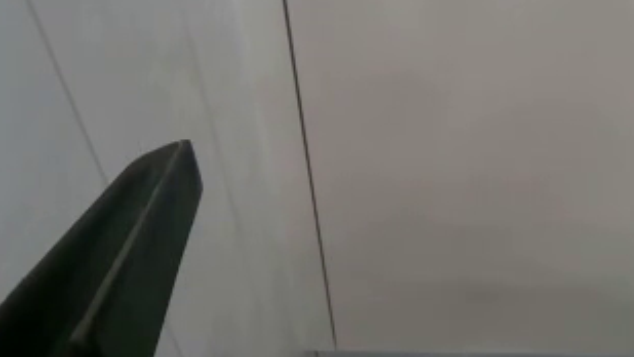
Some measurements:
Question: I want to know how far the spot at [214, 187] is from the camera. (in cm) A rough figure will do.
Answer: 39

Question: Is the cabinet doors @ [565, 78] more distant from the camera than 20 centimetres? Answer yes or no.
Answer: yes

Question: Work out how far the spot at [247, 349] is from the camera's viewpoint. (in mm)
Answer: 478

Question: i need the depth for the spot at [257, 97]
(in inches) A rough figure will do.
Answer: 18

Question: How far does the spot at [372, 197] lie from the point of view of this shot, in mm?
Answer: 520

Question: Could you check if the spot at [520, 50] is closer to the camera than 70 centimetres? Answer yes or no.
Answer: yes

